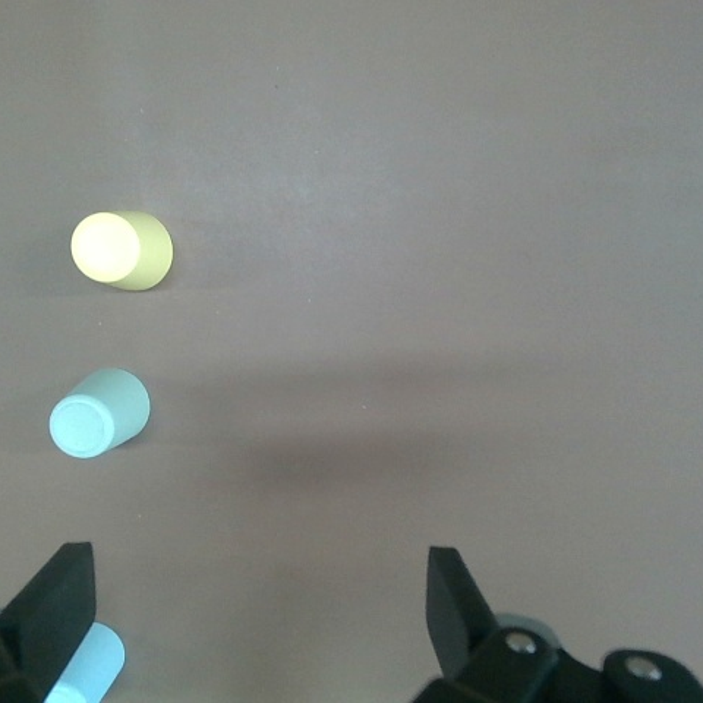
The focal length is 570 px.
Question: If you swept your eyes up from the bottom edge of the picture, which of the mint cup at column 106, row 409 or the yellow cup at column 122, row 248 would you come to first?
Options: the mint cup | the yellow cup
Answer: the mint cup

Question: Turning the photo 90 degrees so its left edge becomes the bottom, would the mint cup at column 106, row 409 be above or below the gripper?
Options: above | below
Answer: below

